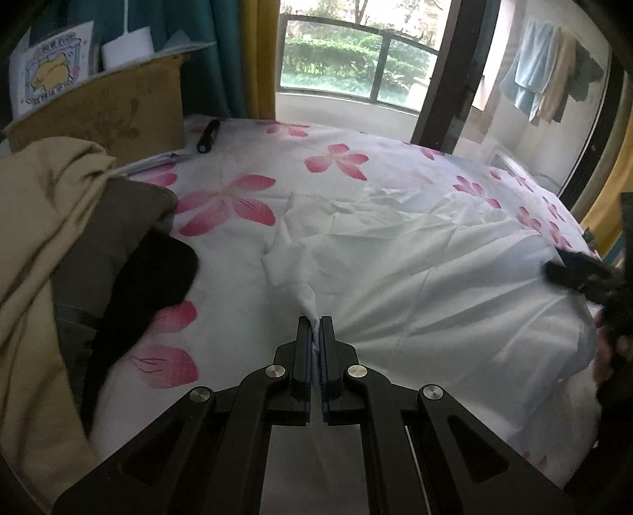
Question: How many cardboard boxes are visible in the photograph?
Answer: There is one cardboard box visible.

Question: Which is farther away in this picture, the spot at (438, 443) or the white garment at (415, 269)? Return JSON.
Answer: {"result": "white garment at (415, 269)"}

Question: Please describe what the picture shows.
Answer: A black two-jawed gripper reaches over a crumpled white fabric item on a white sheet with a pink floral pattern, with folded or piled cloth and a cardboard box to the left and a window in the background.

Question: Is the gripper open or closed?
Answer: Almost fully closed

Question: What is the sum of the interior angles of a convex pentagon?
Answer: 540 degrees

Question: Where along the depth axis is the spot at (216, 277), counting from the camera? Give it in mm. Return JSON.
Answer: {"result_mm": 160}

